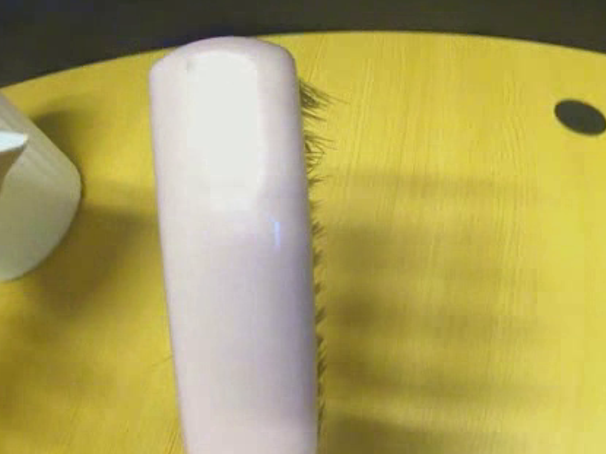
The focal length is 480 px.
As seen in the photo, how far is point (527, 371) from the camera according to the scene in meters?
0.306

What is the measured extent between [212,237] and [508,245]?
326mm

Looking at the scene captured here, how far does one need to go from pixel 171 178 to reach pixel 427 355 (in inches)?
11.21

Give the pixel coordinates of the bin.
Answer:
(15,172)

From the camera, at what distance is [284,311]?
0.103m

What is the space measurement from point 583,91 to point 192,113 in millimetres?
502

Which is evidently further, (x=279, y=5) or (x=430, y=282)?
(x=279, y=5)

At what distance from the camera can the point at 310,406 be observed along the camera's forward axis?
0.106 m

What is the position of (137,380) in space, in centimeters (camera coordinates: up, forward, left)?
(-14.8, 36.5, 14.2)

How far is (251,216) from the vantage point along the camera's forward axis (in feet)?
0.331

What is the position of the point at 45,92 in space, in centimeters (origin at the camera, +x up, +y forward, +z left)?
(27.9, 67.8, 41.3)

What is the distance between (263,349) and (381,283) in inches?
11.04

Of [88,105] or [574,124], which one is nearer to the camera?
[574,124]

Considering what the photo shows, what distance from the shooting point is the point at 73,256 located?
46.0cm

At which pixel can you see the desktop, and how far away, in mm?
(497,362), 315 mm

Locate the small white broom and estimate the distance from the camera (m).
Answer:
(234, 275), 0.100 m

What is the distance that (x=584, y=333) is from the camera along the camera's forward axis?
30.9 cm

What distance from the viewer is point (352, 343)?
0.348m

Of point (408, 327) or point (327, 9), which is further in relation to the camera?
point (327, 9)

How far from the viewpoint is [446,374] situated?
319 millimetres
